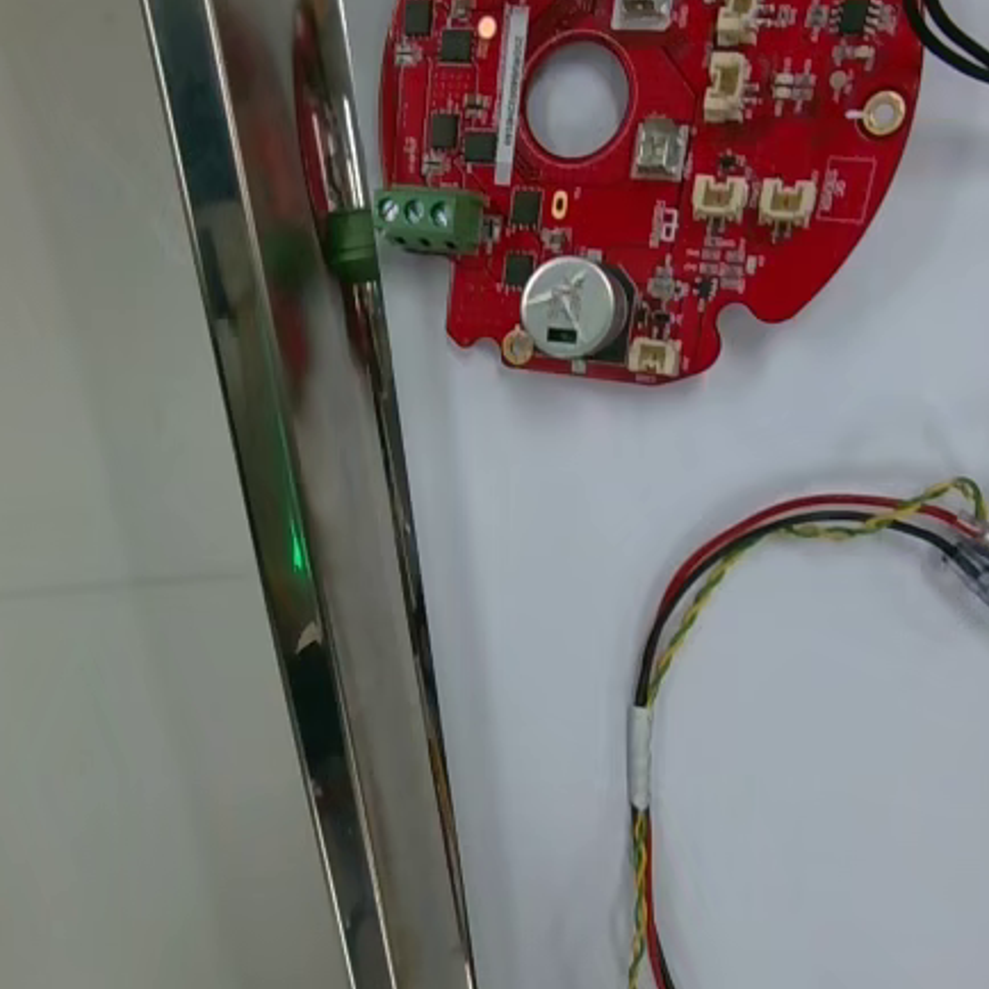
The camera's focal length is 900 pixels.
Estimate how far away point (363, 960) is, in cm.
19.0
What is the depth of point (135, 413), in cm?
19.3
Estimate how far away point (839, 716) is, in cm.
18.7
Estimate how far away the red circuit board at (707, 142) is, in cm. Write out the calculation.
Real size ≈ 9.0 cm
Endpoints: (381, 142), (905, 142)
Apparent size = 905 − 381 = 524 px
Depth = focal length × real size / apparent size = 900 × 9.0 / 524 = 15.5 cm
